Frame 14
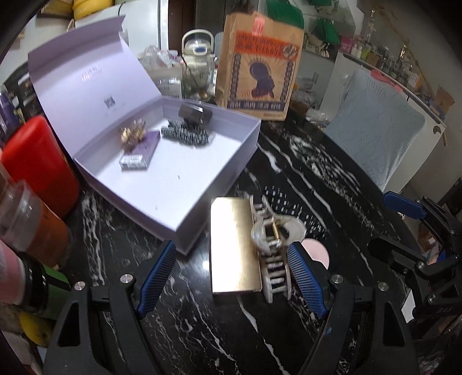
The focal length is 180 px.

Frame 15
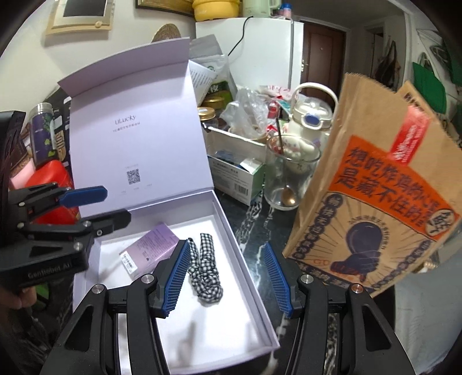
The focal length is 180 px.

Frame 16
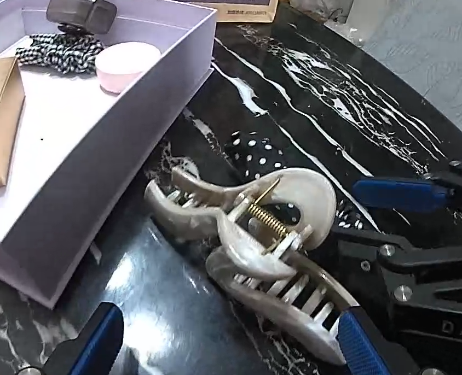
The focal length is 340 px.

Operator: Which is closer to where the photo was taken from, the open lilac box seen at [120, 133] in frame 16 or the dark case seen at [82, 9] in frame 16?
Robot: Looks like the open lilac box.
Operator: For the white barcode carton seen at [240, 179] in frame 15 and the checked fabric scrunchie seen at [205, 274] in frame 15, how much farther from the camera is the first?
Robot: Something like 3.6 inches.
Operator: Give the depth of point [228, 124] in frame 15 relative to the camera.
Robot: Its depth is about 12.8 inches.
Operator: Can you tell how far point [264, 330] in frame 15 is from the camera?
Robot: About 6.0 inches from the camera.
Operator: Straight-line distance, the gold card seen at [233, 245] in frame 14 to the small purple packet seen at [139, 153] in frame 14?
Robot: About 8.3 inches, straight-line.
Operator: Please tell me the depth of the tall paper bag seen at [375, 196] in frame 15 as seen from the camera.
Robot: Roughly 3.7 inches from the viewpoint.
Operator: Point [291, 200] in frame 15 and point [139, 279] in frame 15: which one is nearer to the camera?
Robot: That would be point [139, 279] in frame 15.
